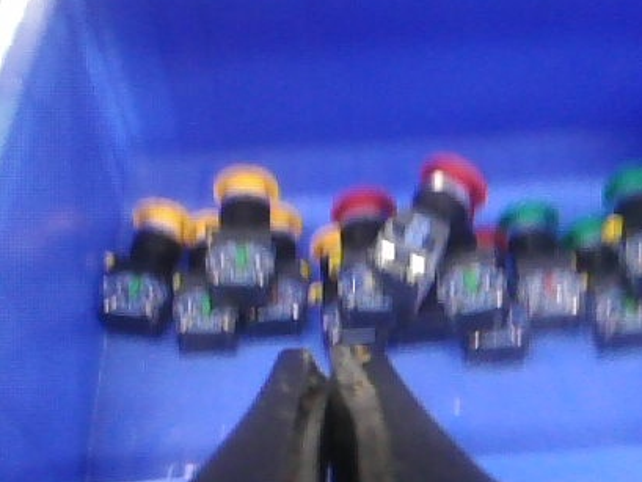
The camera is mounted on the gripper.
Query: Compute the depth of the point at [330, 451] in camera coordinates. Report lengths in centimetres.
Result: 11.6 centimetres
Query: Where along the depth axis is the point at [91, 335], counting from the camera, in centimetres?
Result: 42.4 centimetres
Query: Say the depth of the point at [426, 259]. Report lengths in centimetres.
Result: 36.9 centimetres
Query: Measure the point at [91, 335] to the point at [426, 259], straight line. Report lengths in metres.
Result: 0.189 metres
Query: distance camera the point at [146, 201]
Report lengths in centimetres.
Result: 50.8 centimetres
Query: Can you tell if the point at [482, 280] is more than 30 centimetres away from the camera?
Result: yes
